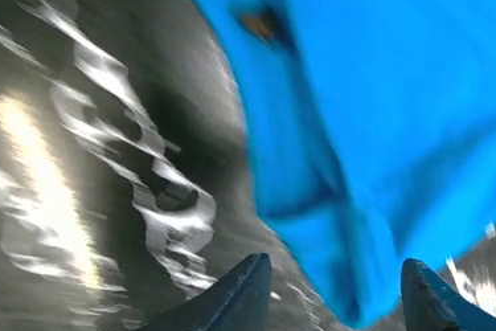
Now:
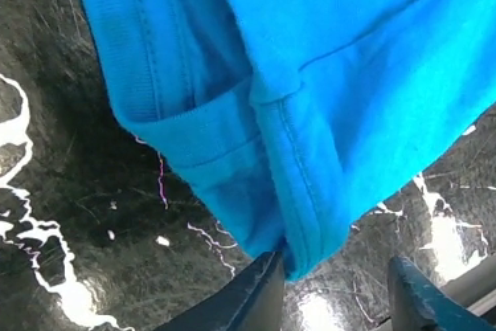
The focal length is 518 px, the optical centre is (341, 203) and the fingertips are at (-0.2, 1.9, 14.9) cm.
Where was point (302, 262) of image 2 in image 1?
[365, 316]
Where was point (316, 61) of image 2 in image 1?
[385, 184]
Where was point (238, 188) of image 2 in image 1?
[330, 265]
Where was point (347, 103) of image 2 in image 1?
[402, 214]
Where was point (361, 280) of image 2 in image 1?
out of view
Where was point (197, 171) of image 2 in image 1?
[306, 253]
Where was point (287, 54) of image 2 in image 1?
[368, 180]
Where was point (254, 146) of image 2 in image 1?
[341, 236]
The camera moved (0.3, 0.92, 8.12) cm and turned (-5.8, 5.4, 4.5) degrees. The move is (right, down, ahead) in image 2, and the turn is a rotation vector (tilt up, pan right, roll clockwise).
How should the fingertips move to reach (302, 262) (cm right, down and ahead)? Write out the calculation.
In image 1: (365, 316)
Lens distortion: small
Corrected for the turn = (365, 316) rotated by (5.8, -5.4, -4.5) degrees = (323, 262)
Parallax in x = 323 − 302 = 21 px
Pixels from centre = 323 − 341 = -18 px
Depth = (focal length × move right − pixels from centre × move ahead) ÷ parallax = (518 × 0.3 − (-18) × 8.12) ÷ 21 = (155.4 − (-146.16)) ÷ 21 = 301.56 ÷ 21 = 14.4 cm
Right of the camera = (x − centre x) × depth ÷ focal length = (302 − 341) × 14.4 ÷ 518 = -1.1 cm
Down from the camera = (y − centre y) × depth ÷ focal length = (262 − 203) × 14.4 ÷ 518 = 1.6 cm
From the fingertips = (right, down, depth) − fingertips = (-1.1, 1.6, 14.4) − (-0.2, 1.9, 14.9) = (-0.9, -0.3, -0.5) cm
If I closed now, would that point be between the fingertips? yes
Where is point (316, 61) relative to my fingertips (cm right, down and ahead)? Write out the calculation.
In image 1: (385, 184)
Lens distortion: small
Corrected for the turn = (385, 184) rotated by (5.8, -5.4, -4.5) degrees = (333, 130)
Parallax in y = 130 − 61 = 69 px
Pixels from centre = 130 − 203 = -73 px
Depth = (focal length × move down − pixels from centre × move ahead) ÷ parallax = (518 × 0.92 − (-73) × 8.12) ÷ 69 = (476.56 − (-592.76)) ÷ 69 = 1069.32 ÷ 69 = 15.5 cm
Right of the camera = (x − centre x) × depth ÷ focal length = (316 − 341) × 15.5 ÷ 518 = -0.7 cm
Down from the camera = (y − centre y) × depth ÷ focal length = (61 − 203) × 15.5 ÷ 518 = -4.2 cm
From the fingertips = (right, down, depth) − fingertips = (-0.7, -4.2, 15.5) − (-0.2, 1.9, 14.9) = (-0.5, -6.1, 0.6) cm
If I closed now, would that point be between the fingertips? no
